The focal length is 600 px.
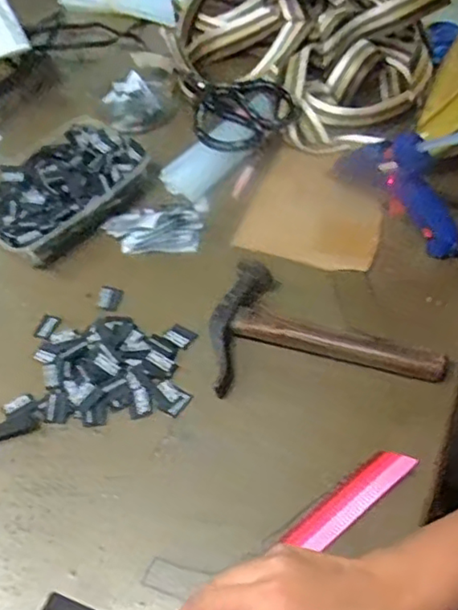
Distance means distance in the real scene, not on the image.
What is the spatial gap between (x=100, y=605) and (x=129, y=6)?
73.1 centimetres

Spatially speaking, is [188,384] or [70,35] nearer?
[188,384]

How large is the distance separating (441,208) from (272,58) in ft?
1.109

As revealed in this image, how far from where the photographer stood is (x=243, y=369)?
48.9 centimetres

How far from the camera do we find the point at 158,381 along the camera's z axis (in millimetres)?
483

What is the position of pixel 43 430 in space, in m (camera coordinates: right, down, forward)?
(-0.146, 0.101, 0.471)

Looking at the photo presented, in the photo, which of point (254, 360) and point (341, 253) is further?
point (341, 253)

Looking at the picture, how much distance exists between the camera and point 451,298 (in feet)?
1.662

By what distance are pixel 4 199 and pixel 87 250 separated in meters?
0.093

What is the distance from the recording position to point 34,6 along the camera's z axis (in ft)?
3.790

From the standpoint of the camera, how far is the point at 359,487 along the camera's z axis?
408mm

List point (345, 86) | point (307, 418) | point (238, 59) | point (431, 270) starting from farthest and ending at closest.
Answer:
1. point (238, 59)
2. point (345, 86)
3. point (431, 270)
4. point (307, 418)

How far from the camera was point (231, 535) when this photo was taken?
40.3 centimetres

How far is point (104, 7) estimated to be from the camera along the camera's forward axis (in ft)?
2.762

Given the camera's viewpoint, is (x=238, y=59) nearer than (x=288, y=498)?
No

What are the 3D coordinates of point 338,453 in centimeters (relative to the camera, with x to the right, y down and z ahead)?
(8.1, 11.2, 43.4)

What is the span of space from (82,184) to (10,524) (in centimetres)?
32.4

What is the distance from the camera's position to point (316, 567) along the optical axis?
1.082ft

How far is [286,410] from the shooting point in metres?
0.468

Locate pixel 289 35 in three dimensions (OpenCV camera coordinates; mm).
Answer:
(71, -305, 716)

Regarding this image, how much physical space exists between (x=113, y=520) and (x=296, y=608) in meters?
0.161

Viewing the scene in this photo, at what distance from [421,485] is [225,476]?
14.4cm

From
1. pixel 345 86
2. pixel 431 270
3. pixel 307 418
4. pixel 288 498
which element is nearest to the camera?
pixel 288 498
